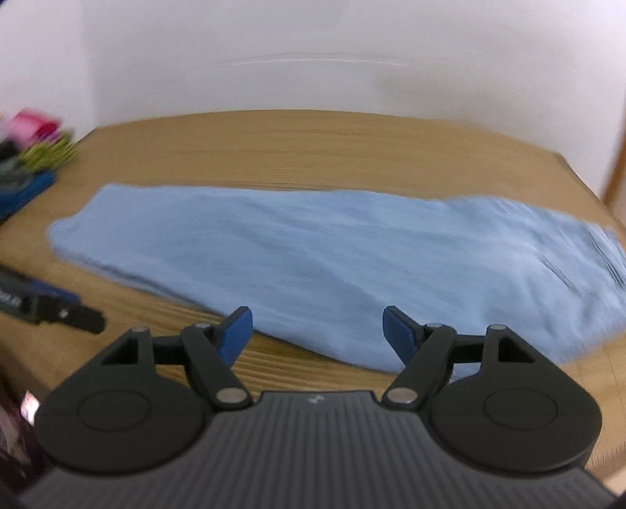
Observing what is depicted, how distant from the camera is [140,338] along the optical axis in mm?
83

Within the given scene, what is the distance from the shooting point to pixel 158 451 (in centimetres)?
3.9

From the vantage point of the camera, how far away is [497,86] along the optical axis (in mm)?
494

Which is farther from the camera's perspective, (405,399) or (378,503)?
(405,399)

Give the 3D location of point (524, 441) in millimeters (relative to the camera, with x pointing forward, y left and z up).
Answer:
(37, -44, -37)

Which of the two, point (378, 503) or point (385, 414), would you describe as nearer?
point (378, 503)

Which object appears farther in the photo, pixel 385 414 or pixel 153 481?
pixel 385 414

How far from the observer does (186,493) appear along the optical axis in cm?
3.2

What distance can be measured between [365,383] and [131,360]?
0.158 meters

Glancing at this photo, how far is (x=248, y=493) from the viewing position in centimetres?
3.4

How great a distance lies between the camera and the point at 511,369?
2.35 inches

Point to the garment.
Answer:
[332, 258]

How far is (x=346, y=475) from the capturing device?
38 mm

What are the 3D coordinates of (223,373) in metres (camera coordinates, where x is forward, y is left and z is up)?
(0.071, 0.022, -0.029)

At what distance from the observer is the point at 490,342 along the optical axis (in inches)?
3.17

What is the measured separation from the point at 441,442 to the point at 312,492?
0.026m

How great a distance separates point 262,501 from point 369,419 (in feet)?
0.090
